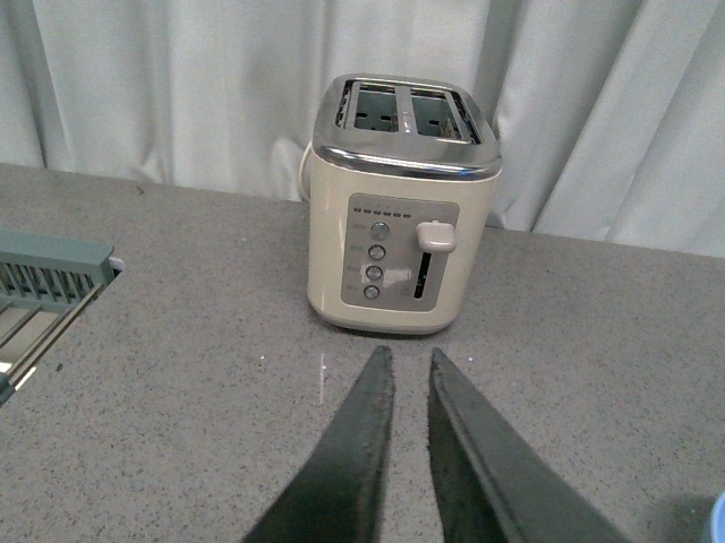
[request] Depth reading at the surface at (545, 215), in m?
[reply] 0.612
[request] Checking: how far is the surface at (629, 413) from my camera right now, in m?
[reply] 0.392
[request] Does the surface at (503, 391) sit beyond the 1 meter mark from the camera?
[reply] No.
[request] i need the depth for the surface at (257, 191)
Report lengths in m.
[reply] 0.655
[request] Depth reading at the surface at (190, 447), in m?
[reply] 0.328
[request] Let me check the distance from the surface at (190, 447) to the surface at (545, 215). Report lengths in m.
[reply] 0.514
[request] Is the surface at (142, 22) more distant from the camera than 0.4 meters?
[reply] Yes.
